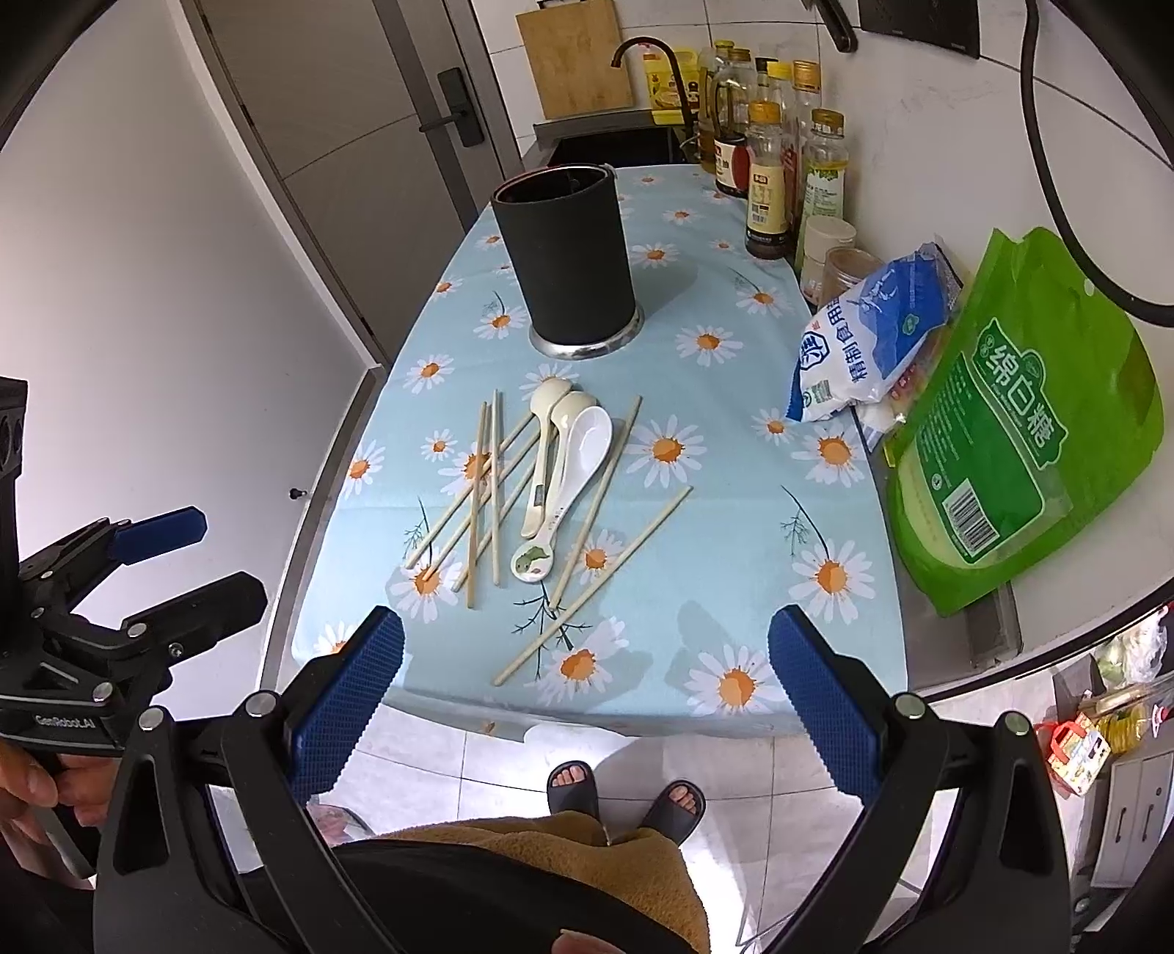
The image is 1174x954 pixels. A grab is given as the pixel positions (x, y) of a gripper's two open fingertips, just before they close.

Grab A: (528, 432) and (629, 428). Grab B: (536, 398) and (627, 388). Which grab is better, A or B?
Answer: A

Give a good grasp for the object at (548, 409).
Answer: [[525, 441], [630, 436]]

